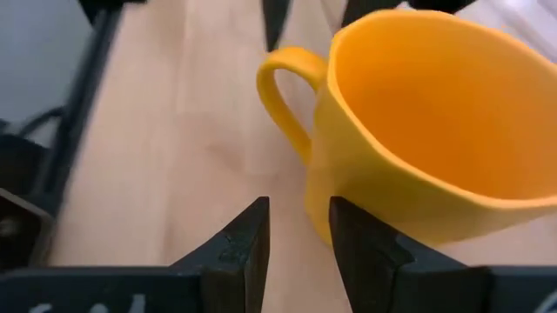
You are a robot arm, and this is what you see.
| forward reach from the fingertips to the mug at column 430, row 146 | 43 millimeters. |
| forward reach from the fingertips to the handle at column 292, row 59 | 28 millimeters. |
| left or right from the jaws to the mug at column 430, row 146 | Right. |
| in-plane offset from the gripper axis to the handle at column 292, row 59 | Left 4 millimeters and up 53 millimeters. |
